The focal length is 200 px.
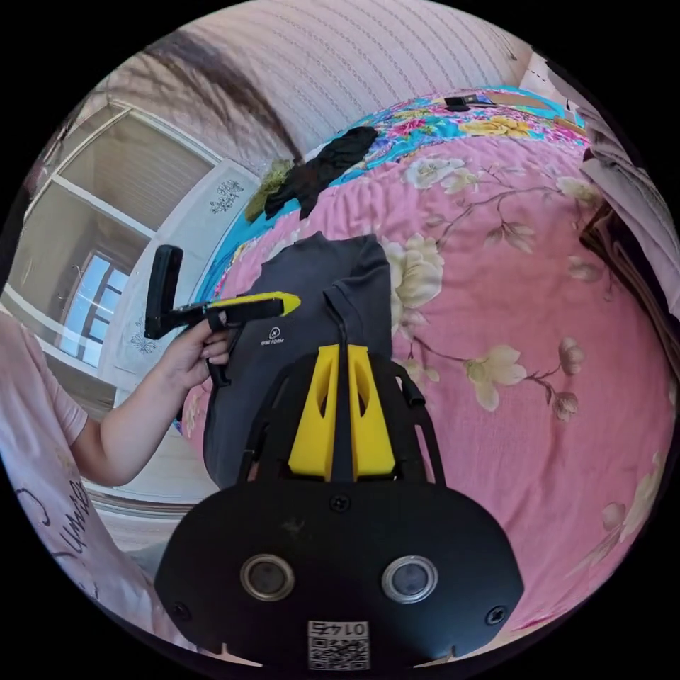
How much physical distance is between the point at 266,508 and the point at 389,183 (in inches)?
18.25

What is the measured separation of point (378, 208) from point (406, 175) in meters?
0.10

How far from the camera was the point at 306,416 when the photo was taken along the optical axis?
7.6 cm

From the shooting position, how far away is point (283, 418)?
74mm

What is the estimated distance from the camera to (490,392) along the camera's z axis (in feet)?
0.45

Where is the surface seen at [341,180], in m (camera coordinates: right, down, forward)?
(0.001, -0.478, 0.458)

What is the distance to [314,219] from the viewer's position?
418mm

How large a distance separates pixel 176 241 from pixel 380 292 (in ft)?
4.82

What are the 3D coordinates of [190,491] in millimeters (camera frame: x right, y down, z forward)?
(-1147, 1104, 1007)

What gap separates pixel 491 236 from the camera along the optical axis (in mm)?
175

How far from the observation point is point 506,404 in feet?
0.41

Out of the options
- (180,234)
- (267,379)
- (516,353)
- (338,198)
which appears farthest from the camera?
(180,234)

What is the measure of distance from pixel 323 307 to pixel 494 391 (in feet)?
0.82

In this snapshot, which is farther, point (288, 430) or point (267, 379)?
point (267, 379)

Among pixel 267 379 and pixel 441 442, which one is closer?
pixel 441 442

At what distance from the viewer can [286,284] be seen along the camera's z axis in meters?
0.39

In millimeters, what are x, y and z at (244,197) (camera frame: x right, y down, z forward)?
(-779, -1212, 1238)

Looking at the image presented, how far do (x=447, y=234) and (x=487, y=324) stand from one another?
0.14 m

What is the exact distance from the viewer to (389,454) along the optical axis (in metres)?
0.06

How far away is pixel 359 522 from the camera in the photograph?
1.53 inches

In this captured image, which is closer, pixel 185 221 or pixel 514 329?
pixel 514 329

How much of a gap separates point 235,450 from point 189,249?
1349mm

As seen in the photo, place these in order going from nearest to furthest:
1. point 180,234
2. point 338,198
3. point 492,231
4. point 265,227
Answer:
point 492,231, point 338,198, point 265,227, point 180,234
